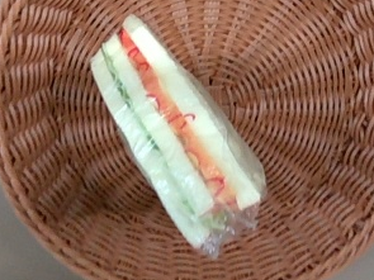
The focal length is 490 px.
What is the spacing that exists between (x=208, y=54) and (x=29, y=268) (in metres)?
0.232

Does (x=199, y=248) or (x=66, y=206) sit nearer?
(x=199, y=248)

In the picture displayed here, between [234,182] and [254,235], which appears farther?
[254,235]

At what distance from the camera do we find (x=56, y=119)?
357mm

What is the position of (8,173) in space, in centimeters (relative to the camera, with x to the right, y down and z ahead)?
(-11.8, 2.3, 32.2)

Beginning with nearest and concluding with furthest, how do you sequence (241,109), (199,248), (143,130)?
(199,248) < (143,130) < (241,109)

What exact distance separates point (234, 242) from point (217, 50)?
0.496 ft

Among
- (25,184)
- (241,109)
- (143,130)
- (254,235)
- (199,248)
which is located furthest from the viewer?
(254,235)

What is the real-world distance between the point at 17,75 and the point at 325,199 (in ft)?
0.778

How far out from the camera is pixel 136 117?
0.955 ft

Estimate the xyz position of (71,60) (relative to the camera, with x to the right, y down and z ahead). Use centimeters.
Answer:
(-8.1, -5.6, 34.4)

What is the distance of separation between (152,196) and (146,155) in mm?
100

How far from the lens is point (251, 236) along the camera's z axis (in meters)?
0.385

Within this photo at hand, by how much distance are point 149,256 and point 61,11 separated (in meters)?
0.188

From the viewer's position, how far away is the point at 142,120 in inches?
11.31

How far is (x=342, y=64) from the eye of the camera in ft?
1.133

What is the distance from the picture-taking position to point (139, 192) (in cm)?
37.2

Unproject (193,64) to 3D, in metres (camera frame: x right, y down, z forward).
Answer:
(0.004, -0.051, 0.341)

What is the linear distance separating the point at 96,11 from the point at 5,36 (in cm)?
6.7

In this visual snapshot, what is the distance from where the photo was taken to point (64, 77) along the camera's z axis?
0.347 meters

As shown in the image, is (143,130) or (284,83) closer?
(143,130)

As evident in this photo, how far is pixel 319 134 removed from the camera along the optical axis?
0.361 meters

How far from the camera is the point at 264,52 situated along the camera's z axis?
341 mm
